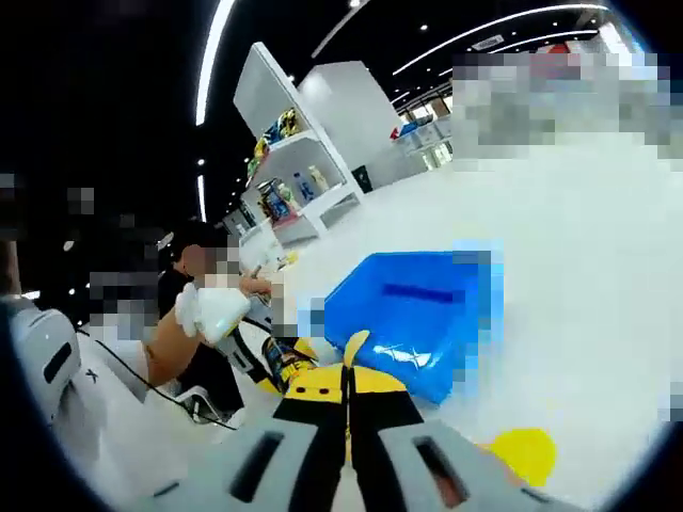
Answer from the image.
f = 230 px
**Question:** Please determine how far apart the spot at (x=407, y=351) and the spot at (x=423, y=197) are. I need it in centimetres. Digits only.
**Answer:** 62.9

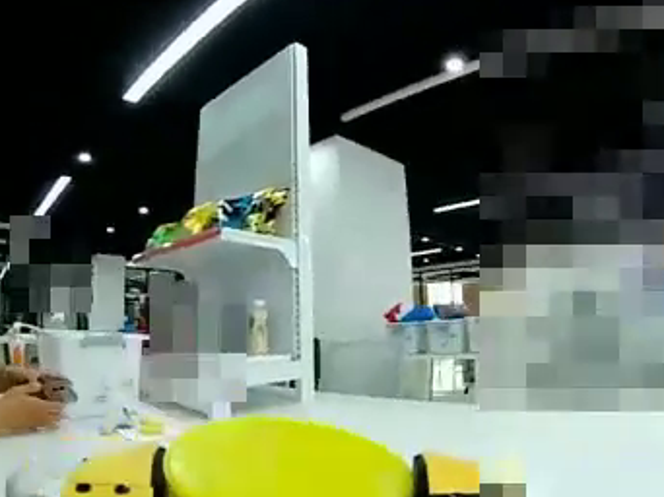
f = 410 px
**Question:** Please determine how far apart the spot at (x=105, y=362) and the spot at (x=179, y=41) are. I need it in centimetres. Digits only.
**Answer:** 184.7

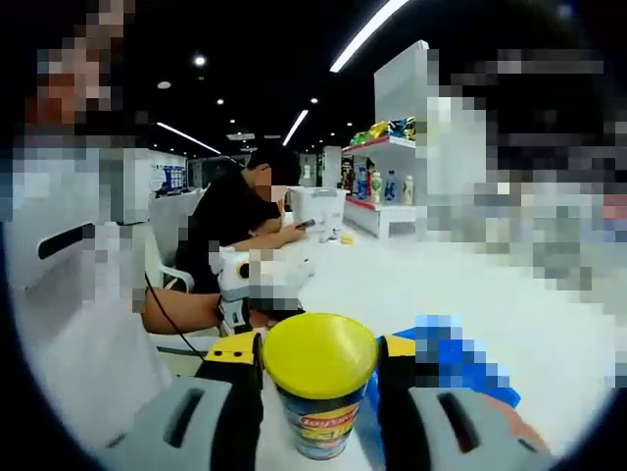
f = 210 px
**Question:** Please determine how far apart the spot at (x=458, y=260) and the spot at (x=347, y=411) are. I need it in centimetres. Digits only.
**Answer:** 88.2

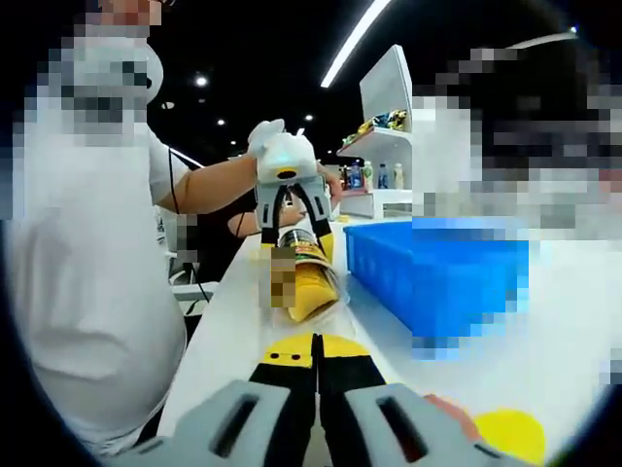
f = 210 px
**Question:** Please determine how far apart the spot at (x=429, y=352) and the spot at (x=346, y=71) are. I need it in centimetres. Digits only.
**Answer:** 345.9

